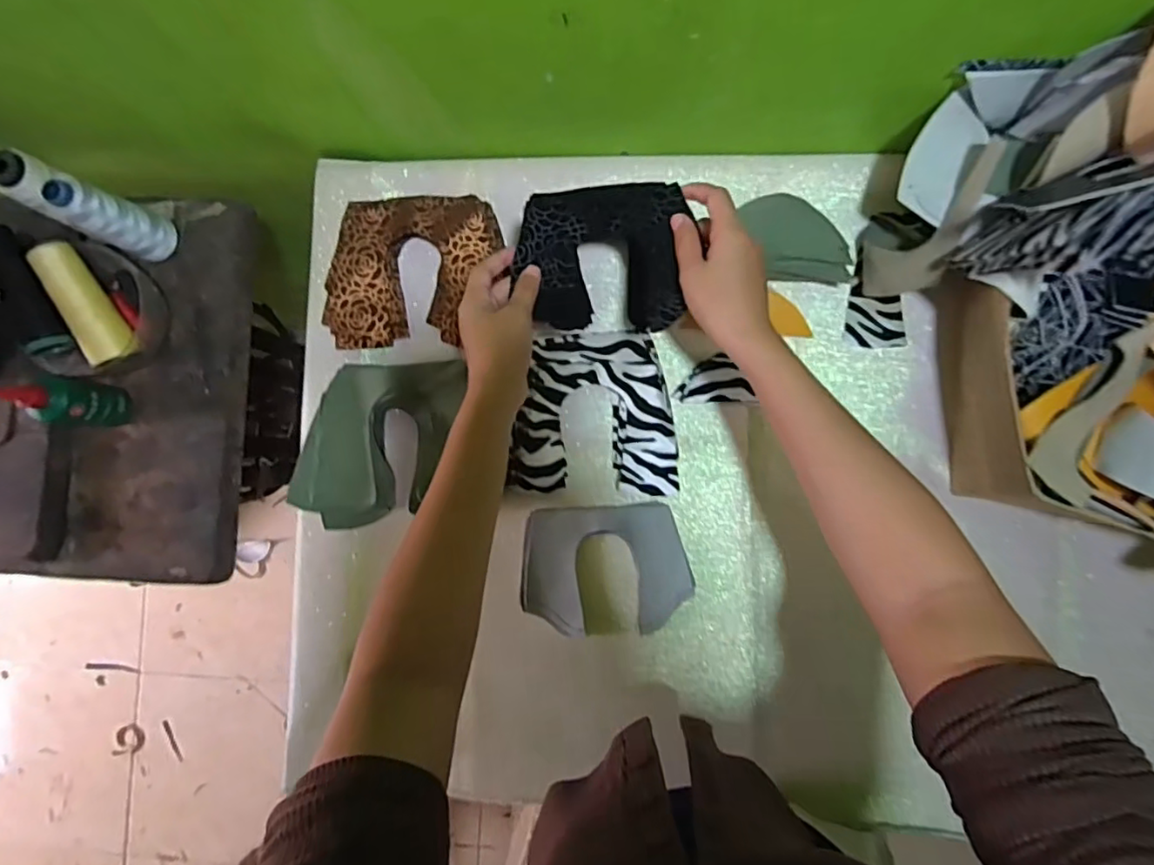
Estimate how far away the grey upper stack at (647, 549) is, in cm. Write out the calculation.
Edge pixels: (520, 579), (694, 580)
Real size ≈ 16.1 cm
Apparent size = √((694 − 520)² + (580 − 579)²) = 174 px
Focal length ≈ 590 px
Depth = focal length × real size / apparent size = 590 × 16.1 / 174 = 54.6 cm
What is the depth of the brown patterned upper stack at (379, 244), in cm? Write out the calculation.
Edge pixels: (336, 246), (504, 246)
Real size ≈ 16.0 cm
Apparent size = 504 − 336 = 168 px
Depth = focal length × real size / apparent size = 590 × 16.0 / 168 = 56.2 cm
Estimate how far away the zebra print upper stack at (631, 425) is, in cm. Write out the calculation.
Edge pixels: (511, 441), (678, 441)
Real size ≈ 15.4 cm
Apparent size = 678 − 511 = 167 px
Depth = focal length × real size / apparent size = 590 × 15.4 / 167 = 54.4 cm
